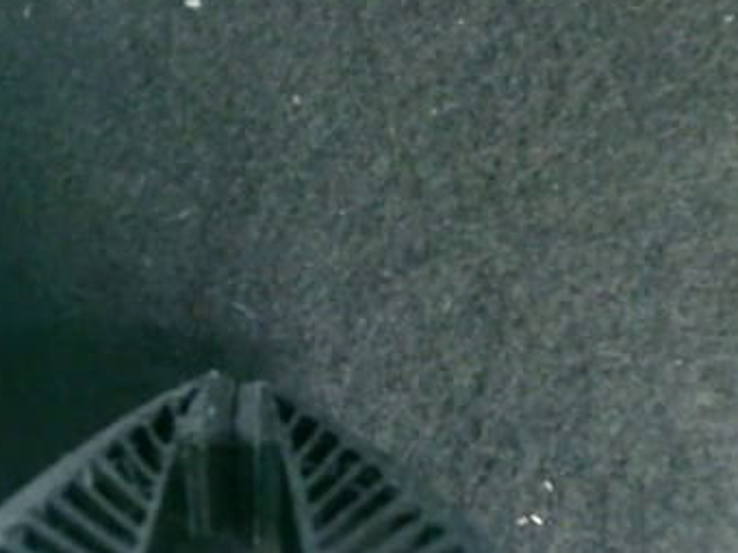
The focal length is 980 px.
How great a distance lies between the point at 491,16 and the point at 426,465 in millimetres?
69

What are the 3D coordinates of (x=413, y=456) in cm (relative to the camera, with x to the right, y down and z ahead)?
(0.6, 2.6, 14.7)

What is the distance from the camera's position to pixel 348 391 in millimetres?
147

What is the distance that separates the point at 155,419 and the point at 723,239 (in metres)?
0.087

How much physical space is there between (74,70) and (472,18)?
0.063 m

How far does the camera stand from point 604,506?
145 mm

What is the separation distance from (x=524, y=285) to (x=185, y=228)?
0.170ft

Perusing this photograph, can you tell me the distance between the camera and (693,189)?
0.497 ft

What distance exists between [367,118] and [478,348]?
0.127ft

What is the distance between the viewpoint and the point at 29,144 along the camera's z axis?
5.90 inches

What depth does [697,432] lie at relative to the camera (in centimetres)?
14.6

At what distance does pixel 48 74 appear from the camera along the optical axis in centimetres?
15.1

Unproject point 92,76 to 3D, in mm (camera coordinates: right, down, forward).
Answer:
(-43, -31, 151)

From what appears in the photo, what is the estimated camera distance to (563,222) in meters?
0.150

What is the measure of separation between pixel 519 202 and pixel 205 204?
4.8 centimetres

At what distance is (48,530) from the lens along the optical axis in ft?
0.321

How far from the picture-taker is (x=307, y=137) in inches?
5.95

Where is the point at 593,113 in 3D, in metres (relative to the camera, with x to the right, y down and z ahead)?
(0.034, -0.025, 0.152)
